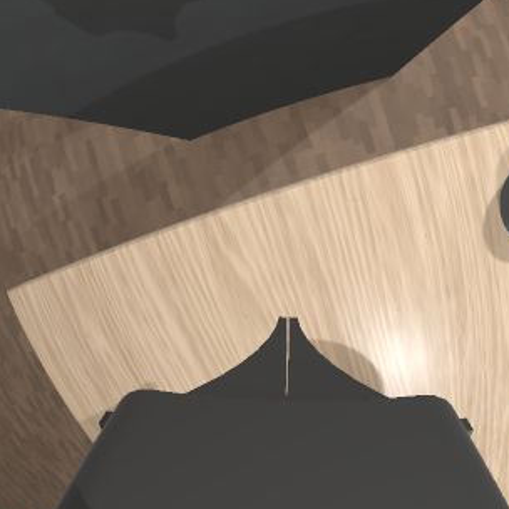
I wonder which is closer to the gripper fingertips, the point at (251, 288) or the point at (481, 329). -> the point at (251, 288)
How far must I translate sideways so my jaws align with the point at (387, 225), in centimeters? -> 6.6 cm to the right
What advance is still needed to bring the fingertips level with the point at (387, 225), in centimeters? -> 9.9 cm
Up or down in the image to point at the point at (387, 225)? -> up
